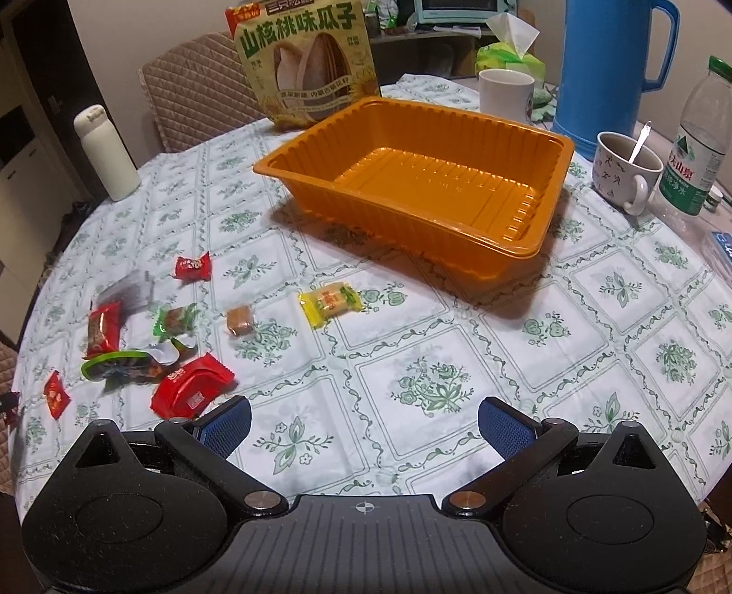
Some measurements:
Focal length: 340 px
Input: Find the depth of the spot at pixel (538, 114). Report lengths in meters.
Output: 0.482 meters
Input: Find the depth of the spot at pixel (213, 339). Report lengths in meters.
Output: 0.277 meters
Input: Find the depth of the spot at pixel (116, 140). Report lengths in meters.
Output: 0.448 meters
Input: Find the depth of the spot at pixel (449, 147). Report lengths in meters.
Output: 0.390 meters
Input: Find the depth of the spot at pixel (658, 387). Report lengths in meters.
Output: 0.193 meters
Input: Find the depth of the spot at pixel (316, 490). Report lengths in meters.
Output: 0.192 meters
